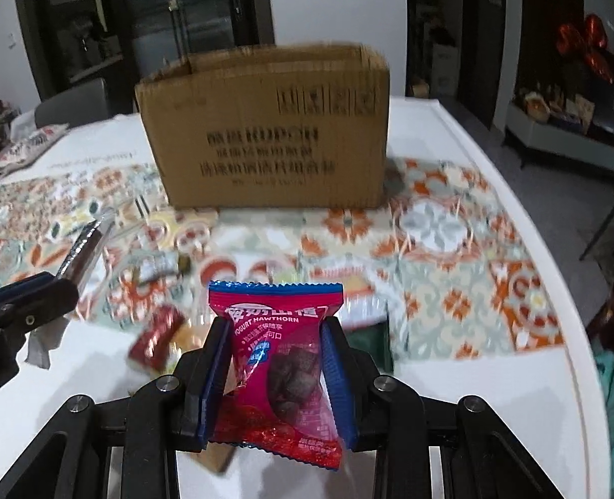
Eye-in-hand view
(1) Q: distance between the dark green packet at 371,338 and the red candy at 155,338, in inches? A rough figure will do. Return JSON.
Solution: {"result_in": 6}
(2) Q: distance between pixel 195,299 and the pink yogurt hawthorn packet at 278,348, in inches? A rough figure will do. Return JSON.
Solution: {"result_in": 6}
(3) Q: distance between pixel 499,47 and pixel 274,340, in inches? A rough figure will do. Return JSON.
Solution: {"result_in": 116}
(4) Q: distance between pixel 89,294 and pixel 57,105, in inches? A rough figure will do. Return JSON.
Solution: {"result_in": 36}
